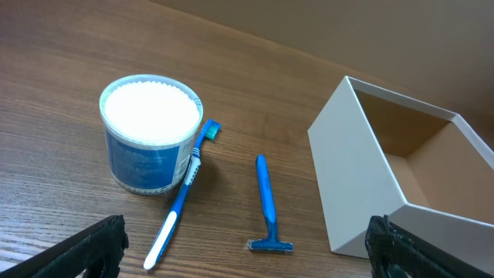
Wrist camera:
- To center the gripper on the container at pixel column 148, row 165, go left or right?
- Left.
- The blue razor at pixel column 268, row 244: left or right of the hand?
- Right.
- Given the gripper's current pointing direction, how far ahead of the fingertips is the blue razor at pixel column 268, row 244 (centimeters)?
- 9.5 cm.
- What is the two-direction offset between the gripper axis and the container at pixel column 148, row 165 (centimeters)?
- 7.9 cm to the left; 3.5 cm down.
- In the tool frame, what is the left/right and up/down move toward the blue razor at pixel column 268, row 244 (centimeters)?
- 2.0 cm to the right; 11.7 cm down.
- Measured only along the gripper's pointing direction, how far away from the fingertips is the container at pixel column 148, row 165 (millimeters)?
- 100 mm.
